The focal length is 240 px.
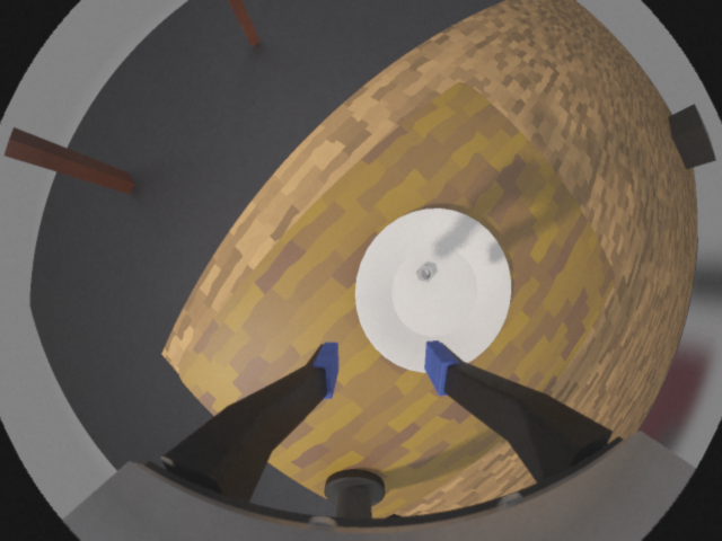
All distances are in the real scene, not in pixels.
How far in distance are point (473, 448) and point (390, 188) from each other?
1.234 feet

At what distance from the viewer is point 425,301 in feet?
0.841

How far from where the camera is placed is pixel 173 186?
3.912ft

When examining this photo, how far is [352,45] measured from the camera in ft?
3.849

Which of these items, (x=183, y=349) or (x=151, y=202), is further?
(x=151, y=202)

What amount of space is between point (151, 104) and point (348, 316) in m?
2.550

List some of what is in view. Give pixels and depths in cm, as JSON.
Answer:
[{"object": "plate", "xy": [440, 302], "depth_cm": 25.6}, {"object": "nut", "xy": [430, 273], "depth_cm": 24.9}]

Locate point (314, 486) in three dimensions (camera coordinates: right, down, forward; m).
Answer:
(-0.072, 0.334, 0.265)

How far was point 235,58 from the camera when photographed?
46.46 inches

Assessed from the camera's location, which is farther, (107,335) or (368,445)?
(107,335)

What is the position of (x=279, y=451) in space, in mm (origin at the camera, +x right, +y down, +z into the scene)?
(-116, 258, 264)

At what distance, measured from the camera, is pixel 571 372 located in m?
0.261

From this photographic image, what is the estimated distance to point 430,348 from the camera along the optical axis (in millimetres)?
121

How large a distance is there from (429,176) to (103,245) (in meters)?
2.453

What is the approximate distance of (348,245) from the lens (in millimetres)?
261

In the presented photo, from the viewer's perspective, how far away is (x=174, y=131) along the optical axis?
3.902 ft

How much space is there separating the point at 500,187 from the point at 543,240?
94mm
